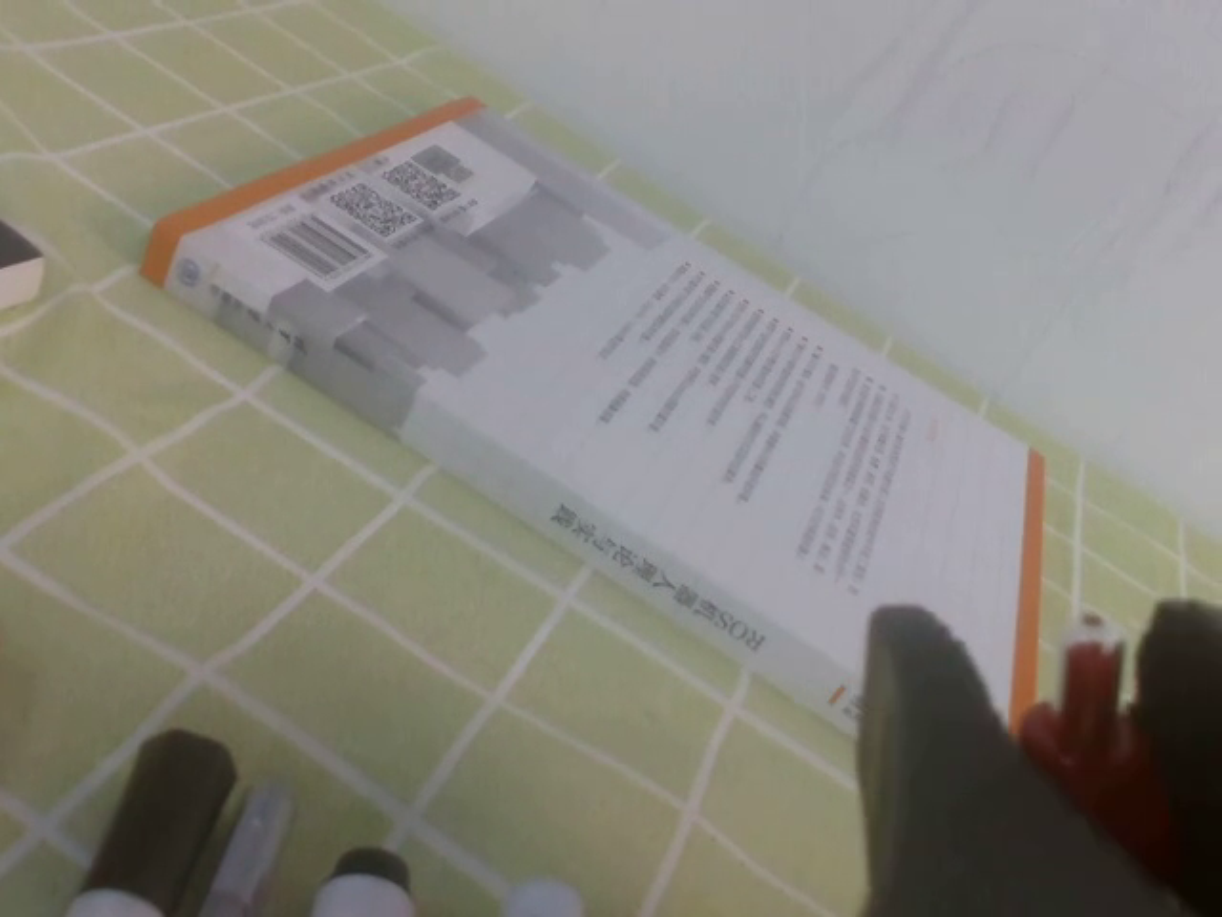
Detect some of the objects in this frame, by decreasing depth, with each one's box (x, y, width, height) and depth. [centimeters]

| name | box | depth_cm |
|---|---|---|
| white book | [143, 99, 900, 633] | 33.9 |
| grey pen | [200, 783, 94, 134] | 19.3 |
| black marker | [67, 730, 170, 187] | 18.9 |

